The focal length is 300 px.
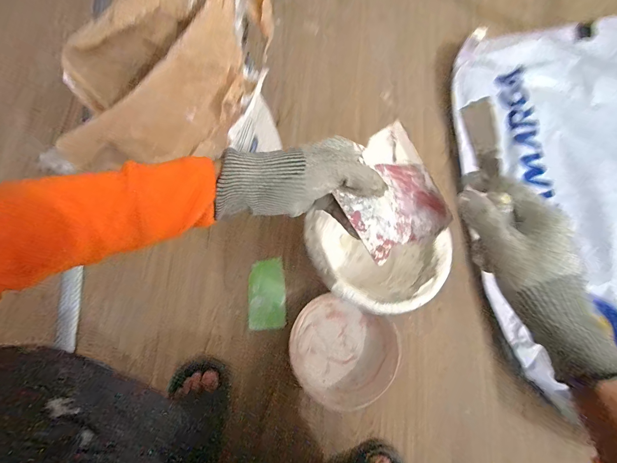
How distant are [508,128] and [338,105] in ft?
1.41

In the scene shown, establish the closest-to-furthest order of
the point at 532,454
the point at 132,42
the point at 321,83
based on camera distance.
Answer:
1. the point at 132,42
2. the point at 532,454
3. the point at 321,83

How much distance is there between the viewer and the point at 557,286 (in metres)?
0.24

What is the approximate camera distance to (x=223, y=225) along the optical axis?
0.73 meters

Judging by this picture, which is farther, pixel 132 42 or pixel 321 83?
pixel 321 83

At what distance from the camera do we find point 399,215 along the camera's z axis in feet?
1.06

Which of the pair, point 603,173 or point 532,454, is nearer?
point 532,454

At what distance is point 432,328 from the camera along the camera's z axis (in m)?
0.66

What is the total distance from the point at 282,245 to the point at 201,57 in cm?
40.3

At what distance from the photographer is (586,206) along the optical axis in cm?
70.8

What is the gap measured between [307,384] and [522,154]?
2.438ft

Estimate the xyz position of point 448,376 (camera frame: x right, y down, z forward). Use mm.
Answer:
(294, 304, 640)

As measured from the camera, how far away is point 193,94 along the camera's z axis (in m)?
0.42

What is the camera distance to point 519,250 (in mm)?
253

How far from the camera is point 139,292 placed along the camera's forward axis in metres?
0.71

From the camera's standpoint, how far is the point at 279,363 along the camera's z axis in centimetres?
64.5

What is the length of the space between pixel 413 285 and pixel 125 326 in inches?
24.63

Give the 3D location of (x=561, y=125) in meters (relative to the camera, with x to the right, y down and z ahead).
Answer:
(0.661, -0.276, 0.795)

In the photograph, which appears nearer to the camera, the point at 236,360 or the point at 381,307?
the point at 381,307

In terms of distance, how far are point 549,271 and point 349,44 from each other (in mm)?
863

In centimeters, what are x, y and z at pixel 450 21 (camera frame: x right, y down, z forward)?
(41.9, -61.7, 89.7)

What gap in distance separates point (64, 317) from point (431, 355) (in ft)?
2.61

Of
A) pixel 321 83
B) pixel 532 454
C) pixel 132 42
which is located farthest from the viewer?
pixel 321 83
